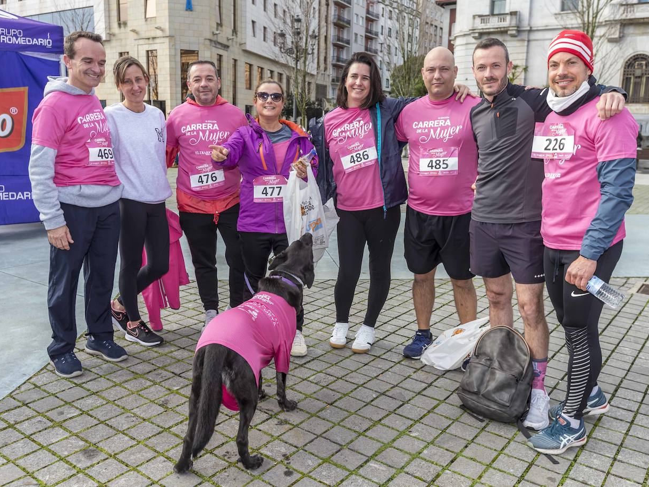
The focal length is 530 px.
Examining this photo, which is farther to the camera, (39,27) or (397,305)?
(39,27)

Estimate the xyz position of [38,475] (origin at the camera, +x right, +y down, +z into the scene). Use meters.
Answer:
(-1.44, 1.16, 2.70)

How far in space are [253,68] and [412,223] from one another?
40128mm

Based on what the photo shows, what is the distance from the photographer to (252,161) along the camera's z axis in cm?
413

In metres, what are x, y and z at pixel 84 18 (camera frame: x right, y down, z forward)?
(-15.14, -14.19, 33.83)

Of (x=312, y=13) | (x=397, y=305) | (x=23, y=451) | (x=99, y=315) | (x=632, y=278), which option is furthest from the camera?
(x=312, y=13)

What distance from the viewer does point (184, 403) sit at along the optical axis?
347 cm

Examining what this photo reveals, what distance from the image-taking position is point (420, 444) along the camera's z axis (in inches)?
120

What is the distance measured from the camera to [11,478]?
2670mm

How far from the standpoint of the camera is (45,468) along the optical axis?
9.05 ft

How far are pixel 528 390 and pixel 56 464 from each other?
2.71 meters

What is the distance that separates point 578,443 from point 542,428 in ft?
0.75

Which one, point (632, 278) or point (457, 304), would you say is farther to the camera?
point (632, 278)

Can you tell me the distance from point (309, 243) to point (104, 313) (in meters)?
1.75

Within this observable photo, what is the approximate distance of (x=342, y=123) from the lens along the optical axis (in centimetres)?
424

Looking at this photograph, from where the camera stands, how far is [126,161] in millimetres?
4093

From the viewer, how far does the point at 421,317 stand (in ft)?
14.5

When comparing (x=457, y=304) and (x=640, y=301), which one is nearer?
(x=457, y=304)

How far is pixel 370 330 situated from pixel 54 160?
2.68 m

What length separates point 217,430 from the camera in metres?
3.16

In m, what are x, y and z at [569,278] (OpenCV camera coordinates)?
(1.28, 0.18, 2.79)

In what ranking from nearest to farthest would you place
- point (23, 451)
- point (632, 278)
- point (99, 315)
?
point (23, 451), point (99, 315), point (632, 278)

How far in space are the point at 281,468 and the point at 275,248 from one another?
187cm
